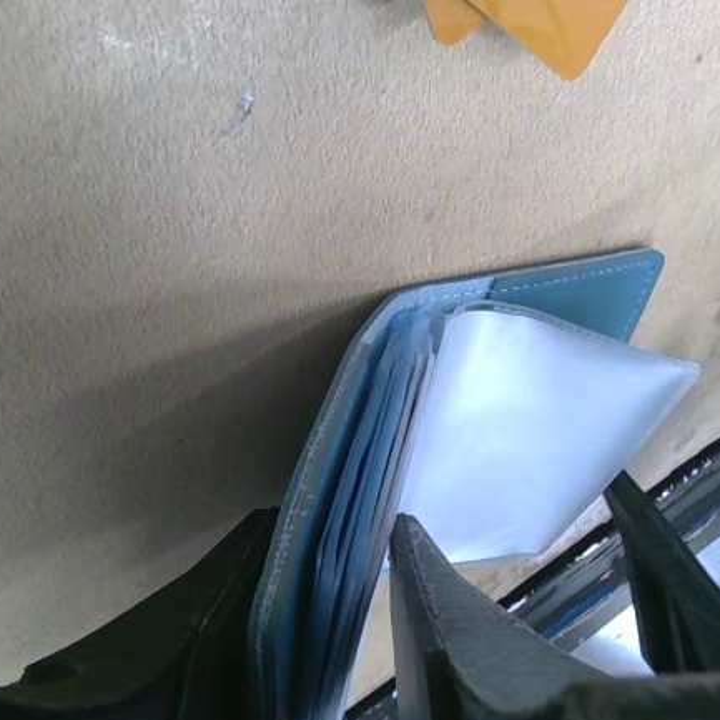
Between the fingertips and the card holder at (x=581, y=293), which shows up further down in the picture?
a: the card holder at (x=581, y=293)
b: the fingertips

b

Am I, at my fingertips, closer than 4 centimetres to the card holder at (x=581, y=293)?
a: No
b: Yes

a

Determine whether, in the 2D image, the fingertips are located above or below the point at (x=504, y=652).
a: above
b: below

a

